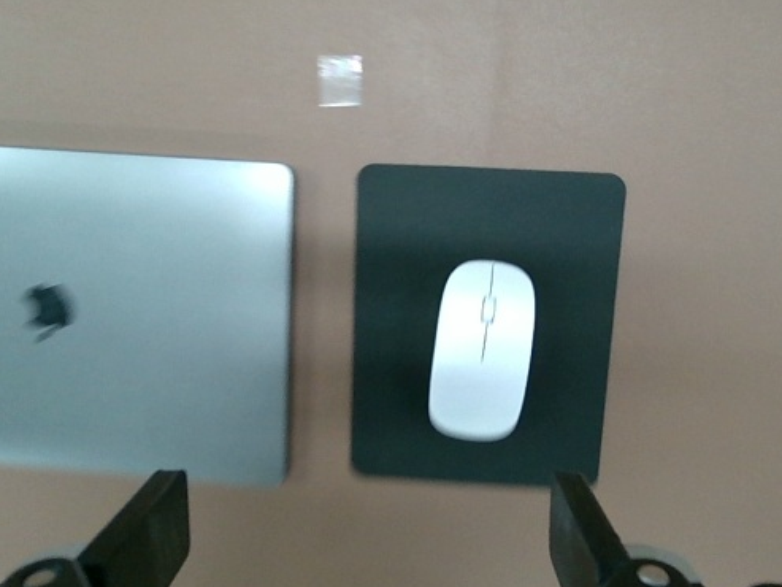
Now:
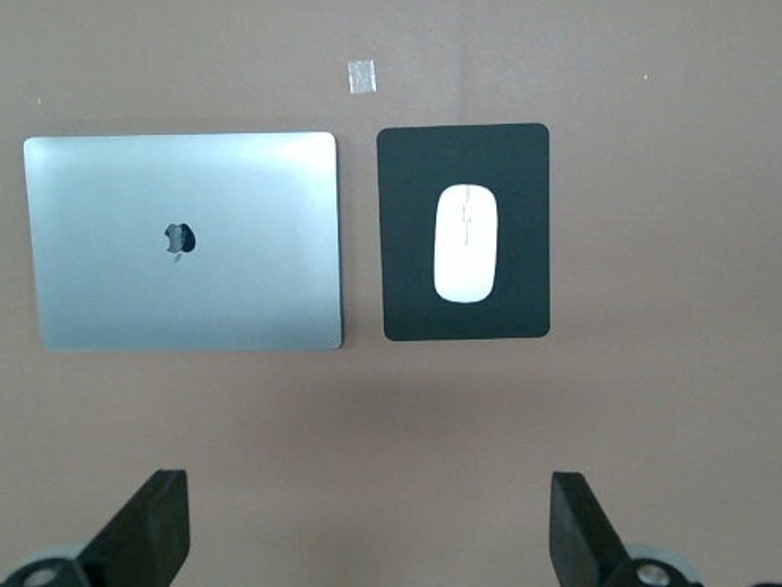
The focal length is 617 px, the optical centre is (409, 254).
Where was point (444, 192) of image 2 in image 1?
[456, 271]
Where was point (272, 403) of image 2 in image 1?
hidden
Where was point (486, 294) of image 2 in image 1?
[507, 428]
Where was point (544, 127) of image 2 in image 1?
[619, 181]
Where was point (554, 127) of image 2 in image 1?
[634, 181]
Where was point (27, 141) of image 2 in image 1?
out of view
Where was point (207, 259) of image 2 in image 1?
[89, 340]
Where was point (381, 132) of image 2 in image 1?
[365, 169]
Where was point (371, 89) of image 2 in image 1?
[354, 101]
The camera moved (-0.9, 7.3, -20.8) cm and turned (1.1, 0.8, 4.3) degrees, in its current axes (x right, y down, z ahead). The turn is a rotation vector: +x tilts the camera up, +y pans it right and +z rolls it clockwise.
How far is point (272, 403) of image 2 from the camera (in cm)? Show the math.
Match in image 1: hidden, so can't triangulate
Estimated depth: about 62.4 cm
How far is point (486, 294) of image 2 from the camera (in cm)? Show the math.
Match in image 1: (507, 428)
Lens distortion: small
Without the rotation = (507, 428) rotated by (-1.1, -0.8, -4.3) degrees = (512, 433)
Parallax in y = 433 - 294 = 139 px
Pixels from centre = 433 - 254 = 179 px
Depth = (focal length * move down - pixels from centre * move ahead) / parallax = (617 * 7.3 - 179 * (-20.8)) / 139 = (4504.1 - (-3723.2)) / 139 = 8227.3 / 139 = 59.2 cm
